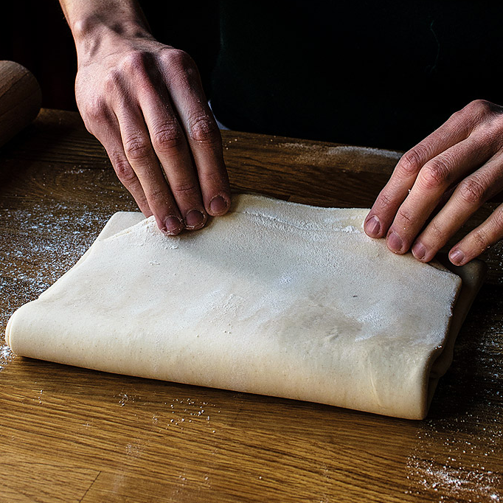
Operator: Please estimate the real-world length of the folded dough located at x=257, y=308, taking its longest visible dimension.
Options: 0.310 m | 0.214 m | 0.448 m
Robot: 0.310 m
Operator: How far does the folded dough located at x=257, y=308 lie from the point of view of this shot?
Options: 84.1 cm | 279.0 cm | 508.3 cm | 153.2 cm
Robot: 84.1 cm
